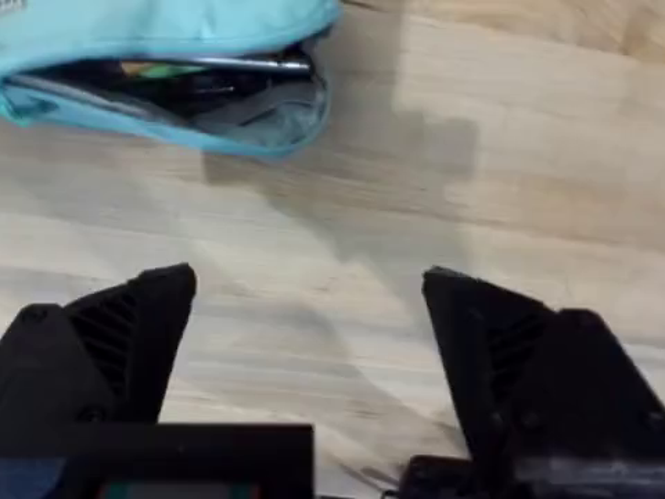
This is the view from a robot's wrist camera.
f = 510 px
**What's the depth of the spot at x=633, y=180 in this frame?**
Estimated at 38.8 centimeters.

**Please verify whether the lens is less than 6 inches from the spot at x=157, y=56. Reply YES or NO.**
NO.

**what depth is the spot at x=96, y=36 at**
About 23.0 centimeters.

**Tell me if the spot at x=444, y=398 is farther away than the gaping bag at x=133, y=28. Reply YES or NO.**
YES.

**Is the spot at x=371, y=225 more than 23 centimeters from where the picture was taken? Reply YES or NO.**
YES.

